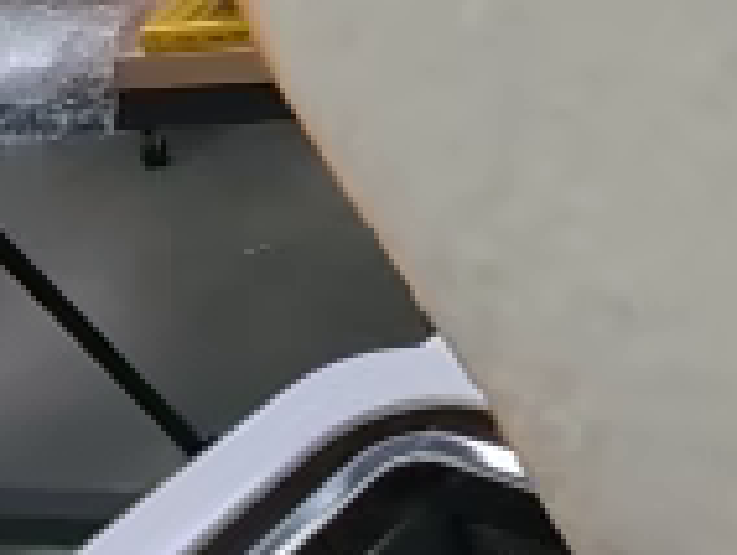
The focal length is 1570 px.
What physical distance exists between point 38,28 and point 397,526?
1215mm

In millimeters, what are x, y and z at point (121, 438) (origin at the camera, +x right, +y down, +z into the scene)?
(-343, 225, 2230)

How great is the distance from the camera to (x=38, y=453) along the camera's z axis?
88.73 inches

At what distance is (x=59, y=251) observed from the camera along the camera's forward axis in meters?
2.768

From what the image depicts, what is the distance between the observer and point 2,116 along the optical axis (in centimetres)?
133.9

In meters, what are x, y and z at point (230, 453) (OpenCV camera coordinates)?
(-0.022, 0.028, 0.251)

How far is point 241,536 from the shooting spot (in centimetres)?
23.1

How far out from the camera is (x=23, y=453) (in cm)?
226.4

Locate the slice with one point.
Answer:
[718,137]

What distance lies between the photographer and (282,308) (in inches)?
94.77

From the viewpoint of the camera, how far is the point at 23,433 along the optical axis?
2.312 meters

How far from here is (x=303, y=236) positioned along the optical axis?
260.1 cm
